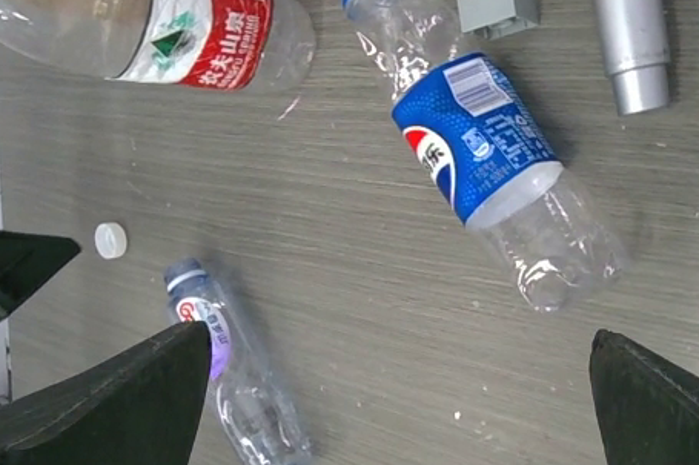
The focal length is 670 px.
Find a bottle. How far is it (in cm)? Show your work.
Pixel: (475, 138)
Opposite edges: (423, 164), (519, 98)
Span in pixels = √((519 − 423)² + (164 − 98)²) = 116 px
Actual span ≈ 6.1 cm
Depth = focal length × actual span / span in pixels = 670 × 6.1 / 116 = 35.2 cm
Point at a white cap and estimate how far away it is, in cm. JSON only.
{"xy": [109, 235], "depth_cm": 60.6}
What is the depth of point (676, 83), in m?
0.326
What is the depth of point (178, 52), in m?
0.375
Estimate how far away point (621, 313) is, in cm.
35.9
